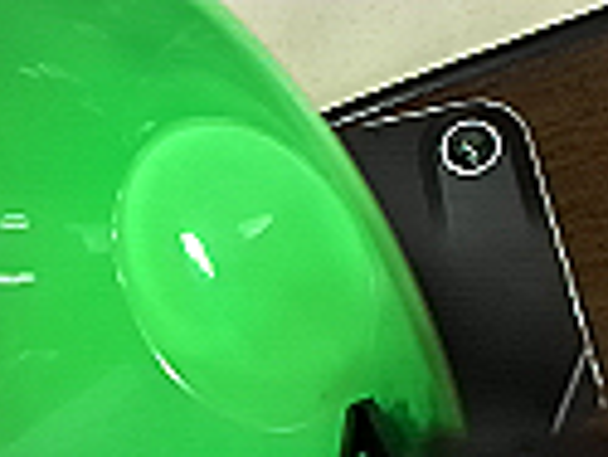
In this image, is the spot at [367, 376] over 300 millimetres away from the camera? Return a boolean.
False
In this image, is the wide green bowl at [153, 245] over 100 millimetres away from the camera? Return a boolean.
True
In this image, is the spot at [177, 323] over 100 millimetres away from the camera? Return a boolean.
True
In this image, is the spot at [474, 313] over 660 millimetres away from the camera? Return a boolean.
False
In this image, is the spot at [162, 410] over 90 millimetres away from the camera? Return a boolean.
True
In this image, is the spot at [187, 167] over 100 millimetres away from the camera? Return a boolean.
True
